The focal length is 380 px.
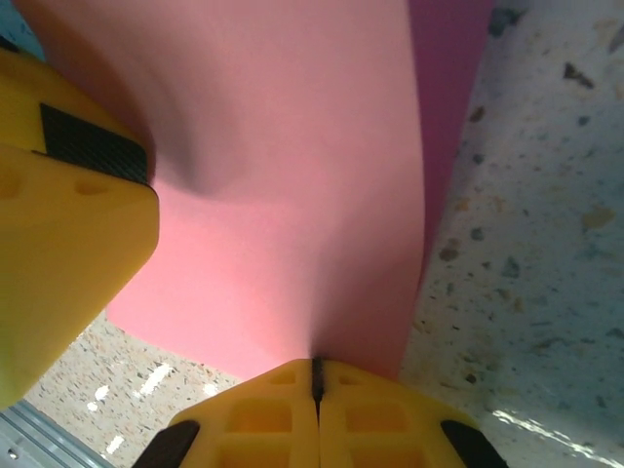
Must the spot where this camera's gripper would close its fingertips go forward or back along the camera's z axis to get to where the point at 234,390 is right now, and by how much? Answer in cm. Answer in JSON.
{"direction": "back", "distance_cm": 1.9}

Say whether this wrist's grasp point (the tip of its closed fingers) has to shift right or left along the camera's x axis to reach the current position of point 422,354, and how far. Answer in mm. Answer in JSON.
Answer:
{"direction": "right", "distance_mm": 21}

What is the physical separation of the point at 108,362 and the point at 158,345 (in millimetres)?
42

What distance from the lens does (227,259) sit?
3.59 inches

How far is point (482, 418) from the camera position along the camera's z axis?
7.7 cm

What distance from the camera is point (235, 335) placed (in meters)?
0.10

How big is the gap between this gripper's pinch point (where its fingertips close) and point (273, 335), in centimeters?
1.5

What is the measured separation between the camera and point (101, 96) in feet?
0.28

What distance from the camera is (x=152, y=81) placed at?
0.255 ft

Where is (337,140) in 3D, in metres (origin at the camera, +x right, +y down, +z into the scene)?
(0.004, -0.017, 0.066)

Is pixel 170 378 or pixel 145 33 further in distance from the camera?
pixel 170 378

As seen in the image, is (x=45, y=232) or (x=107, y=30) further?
(x=107, y=30)

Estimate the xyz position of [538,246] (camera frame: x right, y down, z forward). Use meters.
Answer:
(0.034, 0.001, 0.058)

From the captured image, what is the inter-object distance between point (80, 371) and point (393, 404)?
161 millimetres

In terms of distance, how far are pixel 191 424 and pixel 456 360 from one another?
1.95 inches

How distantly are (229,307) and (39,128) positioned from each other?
0.185 feet

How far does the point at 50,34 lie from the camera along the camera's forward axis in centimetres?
8.5

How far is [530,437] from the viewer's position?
0.241ft

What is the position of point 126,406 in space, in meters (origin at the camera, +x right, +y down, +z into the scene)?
(-0.081, 0.073, 0.163)

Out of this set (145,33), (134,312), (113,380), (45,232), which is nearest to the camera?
(45,232)

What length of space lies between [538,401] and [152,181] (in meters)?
0.09

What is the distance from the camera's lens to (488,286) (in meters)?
0.06

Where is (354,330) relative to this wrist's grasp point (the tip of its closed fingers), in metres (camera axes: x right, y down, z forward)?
(0.007, -0.015, -0.011)

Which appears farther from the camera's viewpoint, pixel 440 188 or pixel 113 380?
pixel 113 380

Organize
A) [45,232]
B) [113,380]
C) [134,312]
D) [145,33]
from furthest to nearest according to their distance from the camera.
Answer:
[113,380]
[134,312]
[145,33]
[45,232]

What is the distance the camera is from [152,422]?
0.16m

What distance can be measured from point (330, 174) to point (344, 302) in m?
0.03
